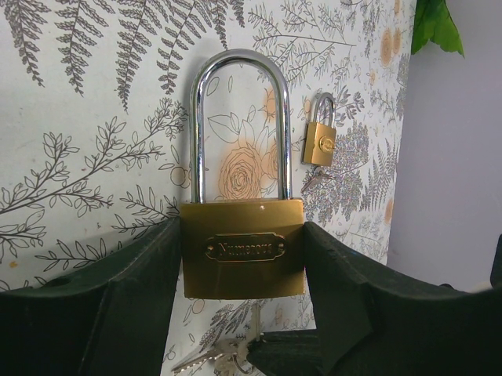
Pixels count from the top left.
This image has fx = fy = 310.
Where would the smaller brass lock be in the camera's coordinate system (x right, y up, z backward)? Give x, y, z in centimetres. (5.7, 3.9, -23.3)
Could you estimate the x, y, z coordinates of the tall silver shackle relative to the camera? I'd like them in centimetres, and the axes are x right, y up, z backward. (-0.2, 6.1, -14.3)
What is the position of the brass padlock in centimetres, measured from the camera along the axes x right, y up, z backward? (-0.1, -2.6, -13.7)
